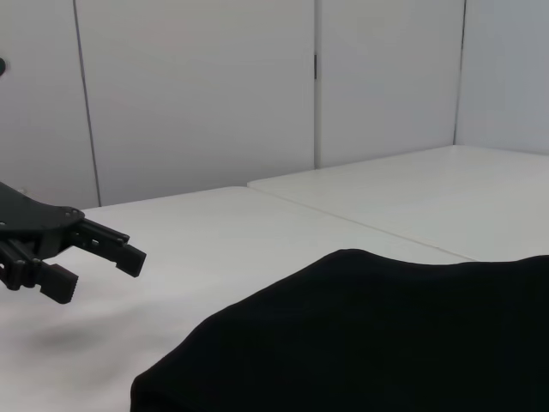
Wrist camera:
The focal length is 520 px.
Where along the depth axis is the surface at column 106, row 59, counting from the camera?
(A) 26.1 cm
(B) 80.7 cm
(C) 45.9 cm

(B)

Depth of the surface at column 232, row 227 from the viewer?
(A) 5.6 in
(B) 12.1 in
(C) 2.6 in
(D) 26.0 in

(D)

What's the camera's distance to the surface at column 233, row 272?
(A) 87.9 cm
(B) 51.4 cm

(B)

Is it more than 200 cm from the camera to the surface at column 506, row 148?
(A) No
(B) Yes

(A)

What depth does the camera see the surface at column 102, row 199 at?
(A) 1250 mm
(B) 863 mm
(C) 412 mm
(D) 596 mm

(B)

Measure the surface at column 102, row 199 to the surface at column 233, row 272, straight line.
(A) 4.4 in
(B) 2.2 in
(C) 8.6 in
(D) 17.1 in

(D)

